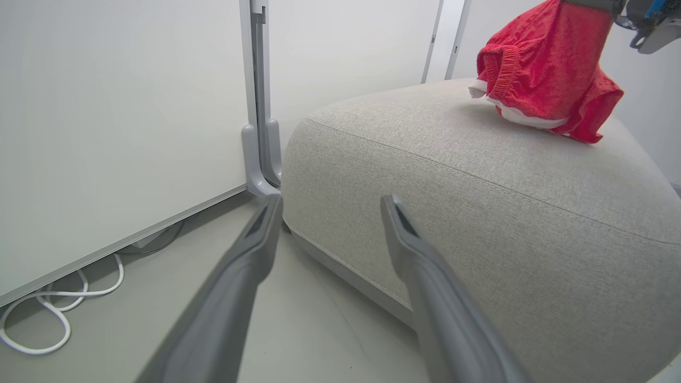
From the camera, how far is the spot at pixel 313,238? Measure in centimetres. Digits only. 47.3
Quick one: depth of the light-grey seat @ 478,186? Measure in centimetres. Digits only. 28.3
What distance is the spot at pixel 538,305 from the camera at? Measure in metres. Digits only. 0.258
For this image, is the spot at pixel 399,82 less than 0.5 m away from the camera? no
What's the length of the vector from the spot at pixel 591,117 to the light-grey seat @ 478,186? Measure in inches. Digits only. 7.1
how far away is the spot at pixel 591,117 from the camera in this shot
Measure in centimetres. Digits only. 30.6
